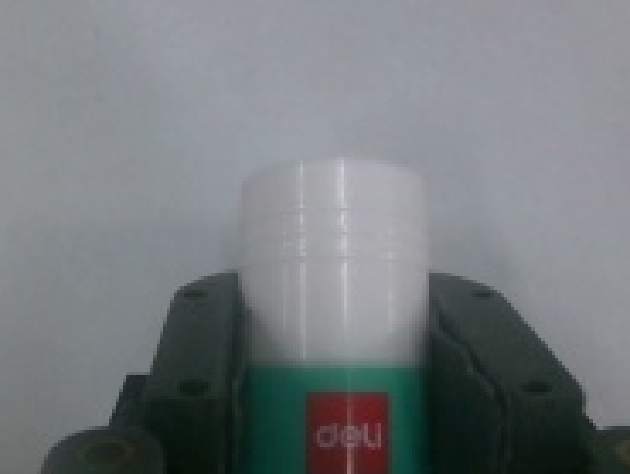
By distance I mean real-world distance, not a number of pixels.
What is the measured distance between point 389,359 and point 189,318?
0.077 feet

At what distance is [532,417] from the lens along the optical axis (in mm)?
69

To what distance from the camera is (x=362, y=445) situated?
3.02 inches

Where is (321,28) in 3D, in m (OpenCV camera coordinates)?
(0.001, -0.037, 0.136)

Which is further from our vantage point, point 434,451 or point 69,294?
point 69,294

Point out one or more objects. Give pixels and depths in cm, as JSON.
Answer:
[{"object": "glue stick", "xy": [332, 445], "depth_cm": 7.7}]

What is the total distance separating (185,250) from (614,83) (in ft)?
0.26

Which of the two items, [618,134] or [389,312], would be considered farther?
[618,134]

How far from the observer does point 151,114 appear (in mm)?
131

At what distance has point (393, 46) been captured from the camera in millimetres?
135

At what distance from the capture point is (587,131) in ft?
0.42

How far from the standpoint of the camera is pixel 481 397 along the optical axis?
0.07 meters

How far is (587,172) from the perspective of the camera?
5.01 inches

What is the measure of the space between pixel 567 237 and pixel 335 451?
0.214ft

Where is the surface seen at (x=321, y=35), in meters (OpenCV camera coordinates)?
(0.001, -0.036, 0.135)

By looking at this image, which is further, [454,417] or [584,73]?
[584,73]

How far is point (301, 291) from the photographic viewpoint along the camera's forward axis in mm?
82

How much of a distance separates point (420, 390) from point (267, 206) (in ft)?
0.09
